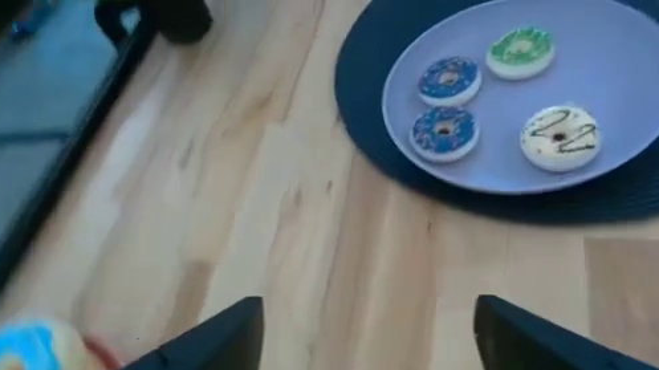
Across and up/down, how far is the lavender plate near [635, 66] from where the TCP is pointing in mm?
Answer:
It needs 201 millimeters to the right and 70 millimeters up.
How far ahead of the fingertips is the lavender plate near [635, 66], measured along the gripper's pointing direction in mm?
Answer:
227 millimeters or so.
